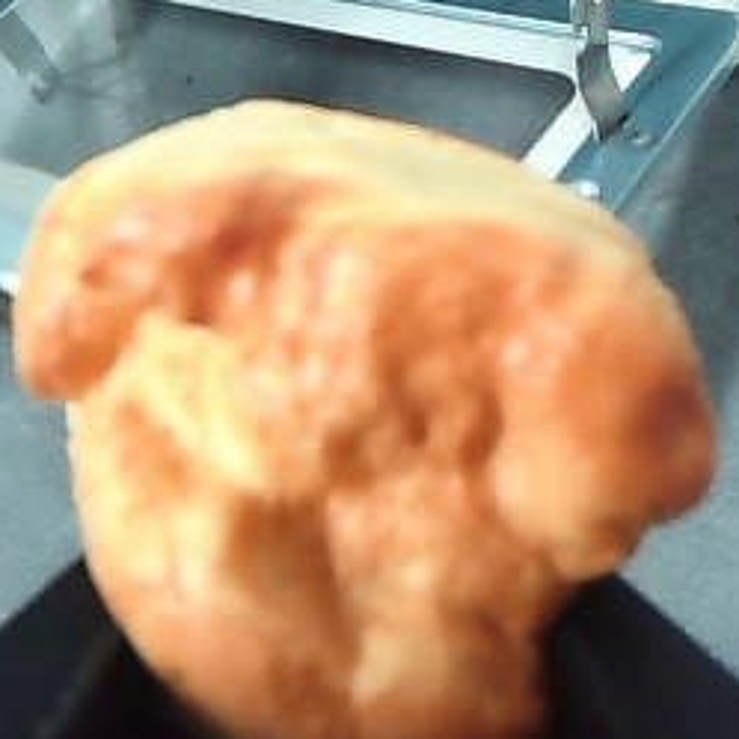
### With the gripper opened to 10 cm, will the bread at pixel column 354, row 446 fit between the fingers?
Yes.

